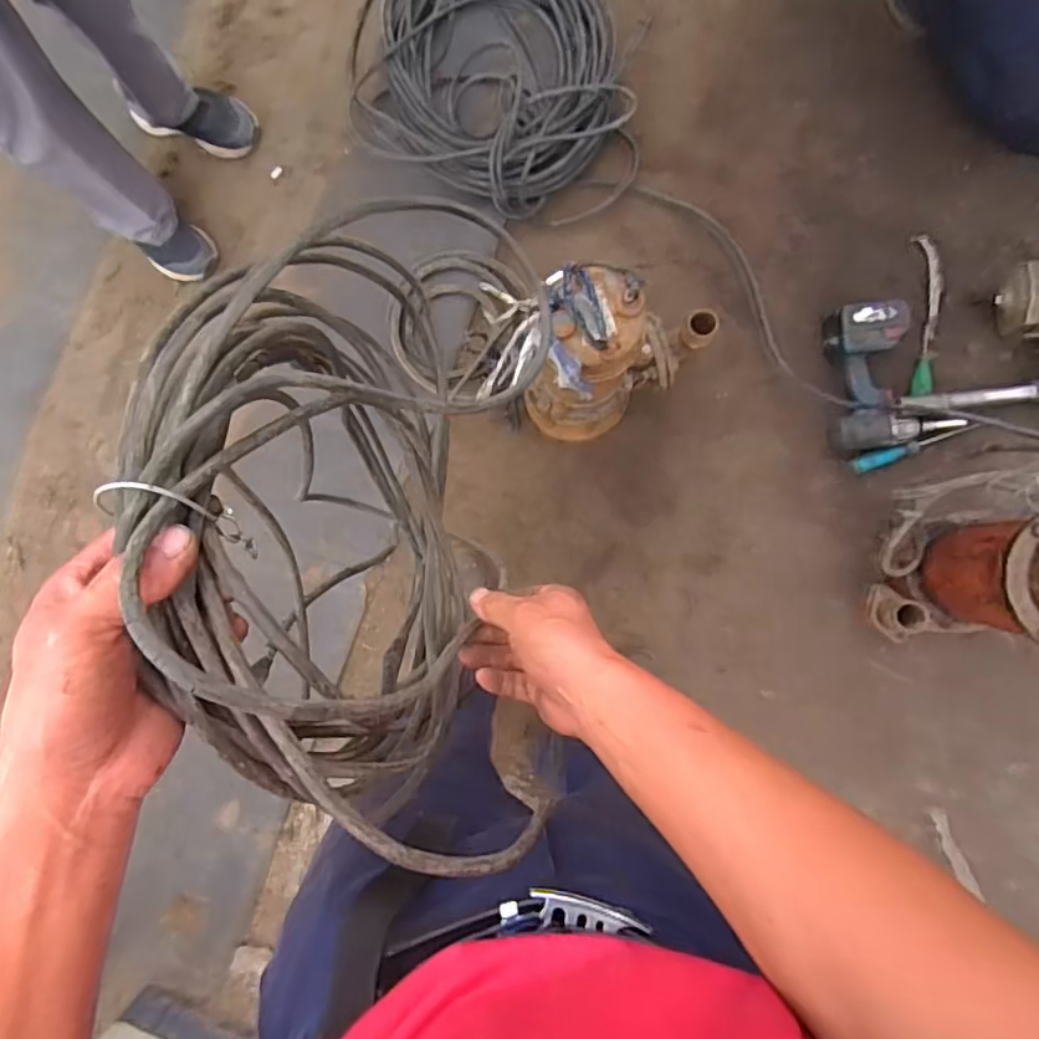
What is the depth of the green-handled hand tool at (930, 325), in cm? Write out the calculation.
Opposite edges: (929, 236), (925, 396)
True size across the line of sight ≈ 27.3 cm
Apparent size = √((929 − 925)² + (396 − 236)²) = 160 px
Focal length ≈ 690 px
Distance = focal length × true size ÷ apparent size = 690 × 27.3 ÷ 160 = 117.7 cm
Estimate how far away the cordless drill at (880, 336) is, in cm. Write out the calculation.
Opposite edges: (887, 300), (909, 449)
True size across the line of sight ≈ 25.2 cm
Apparent size = √((909 − 887)² + (449 − 300)²) = 151 px
Distance = focal length × true size ÷ apparent size = 690 × 25.2 ÷ 151 = 115.2 cm
